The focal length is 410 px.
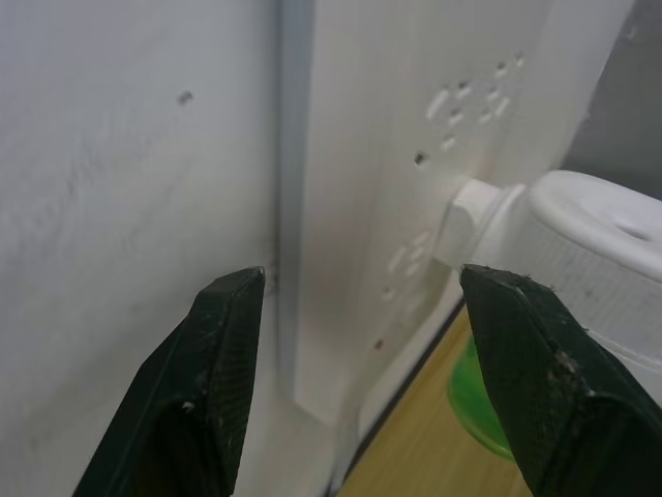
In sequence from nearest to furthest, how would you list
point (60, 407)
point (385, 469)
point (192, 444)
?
point (192, 444)
point (60, 407)
point (385, 469)

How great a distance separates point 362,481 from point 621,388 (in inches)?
10.67

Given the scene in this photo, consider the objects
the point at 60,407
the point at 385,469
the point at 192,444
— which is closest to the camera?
the point at 192,444

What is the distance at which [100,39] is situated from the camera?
6.5 centimetres

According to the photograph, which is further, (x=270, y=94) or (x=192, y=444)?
(x=270, y=94)

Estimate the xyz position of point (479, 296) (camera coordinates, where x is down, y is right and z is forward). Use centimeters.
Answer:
(1.0, 3.3, 8.8)

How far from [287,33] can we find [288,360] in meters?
0.09

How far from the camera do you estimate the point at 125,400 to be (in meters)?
0.06

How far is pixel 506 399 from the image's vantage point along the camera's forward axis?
75 millimetres

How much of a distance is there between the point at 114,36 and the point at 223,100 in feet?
0.07

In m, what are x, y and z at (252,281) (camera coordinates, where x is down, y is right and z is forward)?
(0.006, -0.015, 0.081)

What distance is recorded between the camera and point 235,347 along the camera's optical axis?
72 millimetres

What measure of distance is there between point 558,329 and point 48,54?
9.1cm

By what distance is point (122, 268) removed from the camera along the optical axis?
8.3 cm

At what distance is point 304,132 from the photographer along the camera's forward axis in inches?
3.54

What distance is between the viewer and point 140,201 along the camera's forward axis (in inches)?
3.15

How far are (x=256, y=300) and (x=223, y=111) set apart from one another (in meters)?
0.04

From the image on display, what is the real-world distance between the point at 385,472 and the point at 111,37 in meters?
0.31

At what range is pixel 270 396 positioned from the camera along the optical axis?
136 mm

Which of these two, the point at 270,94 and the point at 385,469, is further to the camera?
the point at 385,469

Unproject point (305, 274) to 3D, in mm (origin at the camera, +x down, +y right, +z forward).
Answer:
(7, -6, 111)

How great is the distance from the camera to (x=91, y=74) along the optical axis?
6.5 centimetres

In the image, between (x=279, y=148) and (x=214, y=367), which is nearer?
(x=214, y=367)
